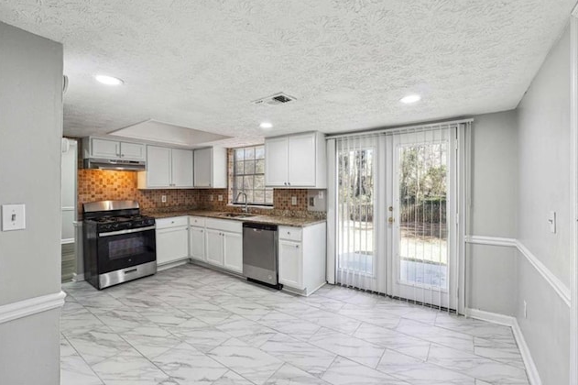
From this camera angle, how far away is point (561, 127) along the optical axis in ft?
4.75

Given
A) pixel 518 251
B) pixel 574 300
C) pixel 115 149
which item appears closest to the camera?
pixel 574 300

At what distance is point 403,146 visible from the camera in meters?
3.41

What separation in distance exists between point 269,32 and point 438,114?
2246 mm

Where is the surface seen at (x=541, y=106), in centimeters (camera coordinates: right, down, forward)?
(164, -56, 184)

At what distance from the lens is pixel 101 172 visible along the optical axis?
14.6 feet

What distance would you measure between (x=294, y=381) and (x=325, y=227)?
7.45 ft

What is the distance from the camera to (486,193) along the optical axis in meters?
2.94

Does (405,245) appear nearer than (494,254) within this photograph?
No

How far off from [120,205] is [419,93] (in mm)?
4519

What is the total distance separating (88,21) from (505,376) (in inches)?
132

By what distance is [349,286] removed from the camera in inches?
152

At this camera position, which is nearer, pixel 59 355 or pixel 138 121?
pixel 59 355

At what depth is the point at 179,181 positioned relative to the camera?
5.23 m

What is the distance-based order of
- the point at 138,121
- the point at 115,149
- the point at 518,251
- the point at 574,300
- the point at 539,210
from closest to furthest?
the point at 574,300
the point at 539,210
the point at 518,251
the point at 138,121
the point at 115,149

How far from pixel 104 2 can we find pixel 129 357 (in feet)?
8.04

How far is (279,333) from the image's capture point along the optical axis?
270 centimetres

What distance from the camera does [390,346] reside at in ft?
8.10

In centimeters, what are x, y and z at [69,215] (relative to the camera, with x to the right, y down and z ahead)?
(-341, 36, 441)

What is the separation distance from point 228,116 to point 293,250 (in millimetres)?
1822

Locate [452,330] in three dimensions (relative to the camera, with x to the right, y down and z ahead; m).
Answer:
(1.58, 1.33, 2.73)

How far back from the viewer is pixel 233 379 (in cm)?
203

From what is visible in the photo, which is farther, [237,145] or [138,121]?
[237,145]
